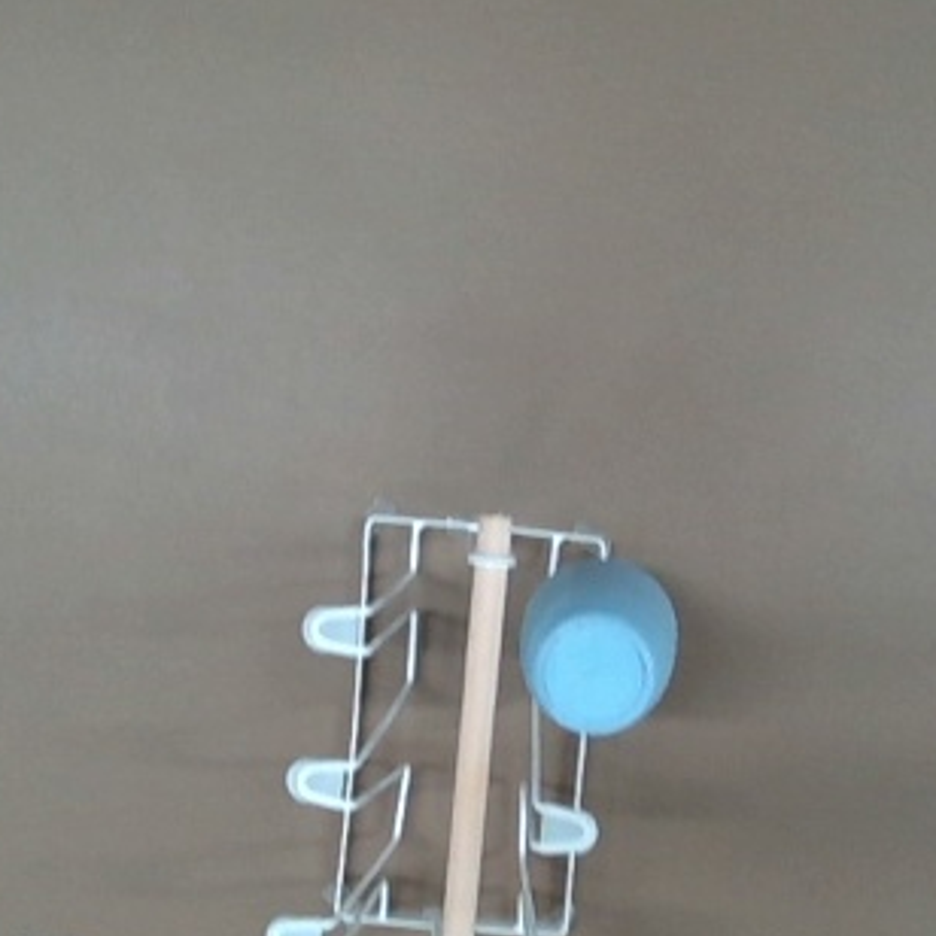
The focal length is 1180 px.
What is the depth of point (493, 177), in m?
0.639
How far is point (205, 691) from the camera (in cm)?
66.1
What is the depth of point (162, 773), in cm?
66.5
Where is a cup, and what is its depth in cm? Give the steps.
Pixel: (600, 645)
Edge pixels: (521, 647), (679, 647)
Apparent size = 679 - 521 = 158 px
Physical size: about 7.1 cm
Depth = focal length * physical size / apparent size = 1180 * 7.1 / 158 = 53.0 cm
